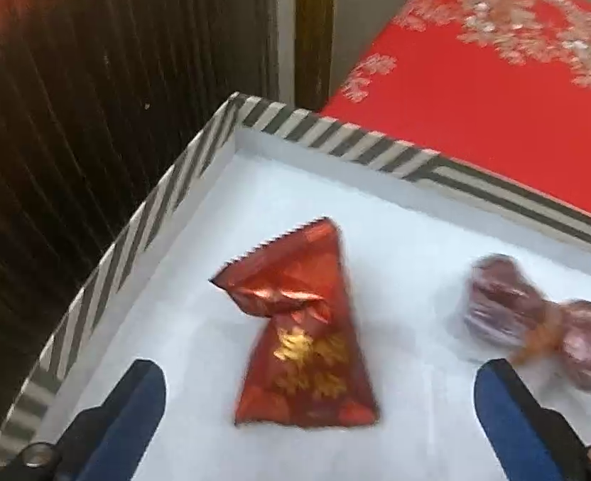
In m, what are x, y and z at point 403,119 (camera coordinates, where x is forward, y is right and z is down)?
(0.247, 0.064, -0.072)

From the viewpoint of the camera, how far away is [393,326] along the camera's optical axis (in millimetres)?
172

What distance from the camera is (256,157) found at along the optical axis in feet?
0.71

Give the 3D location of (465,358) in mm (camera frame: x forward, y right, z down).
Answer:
(163, 69, 48)

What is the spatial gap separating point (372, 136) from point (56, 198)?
0.907 feet

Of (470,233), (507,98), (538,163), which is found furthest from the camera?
(507,98)

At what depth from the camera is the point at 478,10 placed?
34.4 cm

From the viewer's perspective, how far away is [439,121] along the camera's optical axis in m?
0.25

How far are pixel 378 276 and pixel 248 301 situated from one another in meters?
0.06

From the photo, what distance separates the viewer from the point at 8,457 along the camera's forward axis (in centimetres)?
11.4

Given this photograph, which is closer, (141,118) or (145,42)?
(145,42)

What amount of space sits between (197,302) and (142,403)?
0.275 feet

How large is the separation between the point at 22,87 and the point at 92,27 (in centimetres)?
7.9

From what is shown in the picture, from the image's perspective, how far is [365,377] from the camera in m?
0.15

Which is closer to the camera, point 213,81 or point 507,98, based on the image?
point 507,98

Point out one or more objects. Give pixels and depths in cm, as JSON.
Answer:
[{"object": "red foil snack packet", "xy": [300, 335], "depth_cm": 14.2}, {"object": "red patterned cloth", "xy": [574, 97], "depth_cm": 27.4}, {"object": "ribbed metal shutter", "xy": [6, 40], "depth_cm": 22.1}, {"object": "striped-rim tray", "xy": [339, 143], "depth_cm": 19.4}]

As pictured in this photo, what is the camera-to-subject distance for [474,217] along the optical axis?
0.19 metres

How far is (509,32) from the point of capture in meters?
0.32
